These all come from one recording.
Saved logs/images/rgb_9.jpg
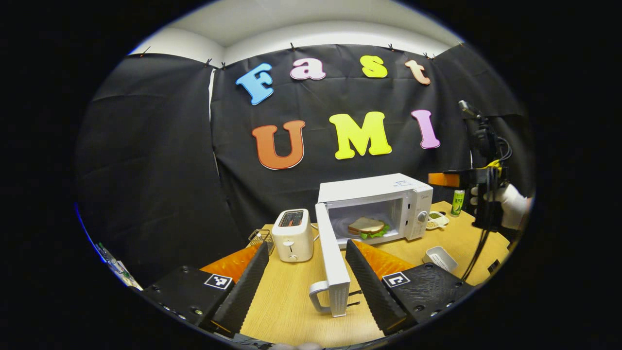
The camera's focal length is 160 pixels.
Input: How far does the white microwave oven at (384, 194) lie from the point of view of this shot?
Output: 44.7 cm
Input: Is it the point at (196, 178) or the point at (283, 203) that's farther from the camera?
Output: the point at (283, 203)
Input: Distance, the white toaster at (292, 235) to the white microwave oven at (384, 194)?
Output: 32.2 cm
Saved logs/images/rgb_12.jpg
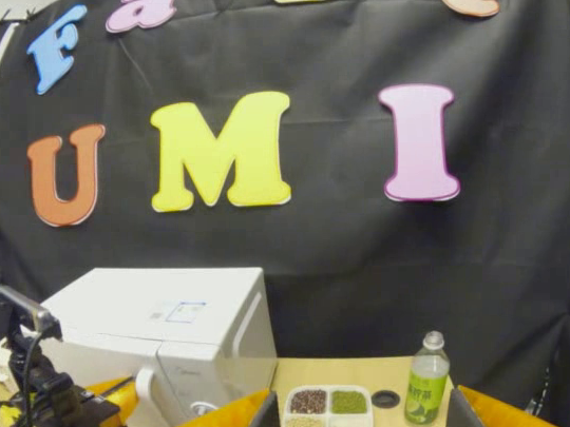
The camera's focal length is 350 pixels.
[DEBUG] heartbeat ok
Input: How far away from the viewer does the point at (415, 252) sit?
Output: 73.1 cm
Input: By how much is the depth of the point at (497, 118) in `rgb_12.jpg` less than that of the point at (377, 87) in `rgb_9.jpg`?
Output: 10.3 cm
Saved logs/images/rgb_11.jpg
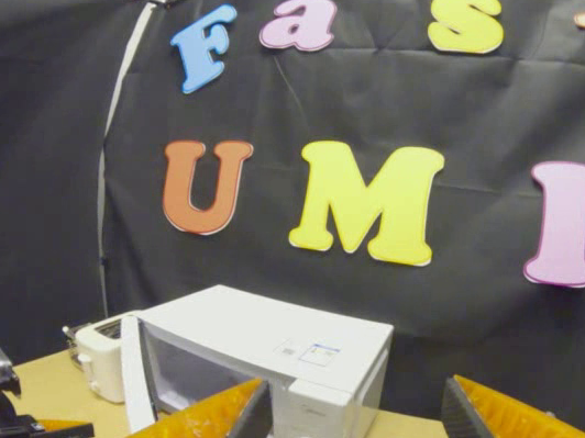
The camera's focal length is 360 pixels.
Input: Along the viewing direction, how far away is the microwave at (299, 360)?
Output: 47.7 cm
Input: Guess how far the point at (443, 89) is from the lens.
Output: 74.8 cm
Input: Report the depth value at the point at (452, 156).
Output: 74.2 cm
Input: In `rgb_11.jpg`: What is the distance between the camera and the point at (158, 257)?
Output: 113.7 cm
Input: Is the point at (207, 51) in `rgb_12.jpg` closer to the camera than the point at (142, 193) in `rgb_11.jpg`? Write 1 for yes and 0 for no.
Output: 1
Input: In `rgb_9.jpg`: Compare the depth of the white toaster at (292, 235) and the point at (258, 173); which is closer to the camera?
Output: the white toaster at (292, 235)
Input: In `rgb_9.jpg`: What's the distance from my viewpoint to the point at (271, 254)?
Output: 54.0 cm
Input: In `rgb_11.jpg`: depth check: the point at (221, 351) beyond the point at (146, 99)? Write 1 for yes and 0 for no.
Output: 0
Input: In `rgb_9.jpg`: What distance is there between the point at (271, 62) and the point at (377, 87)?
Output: 71.6 cm
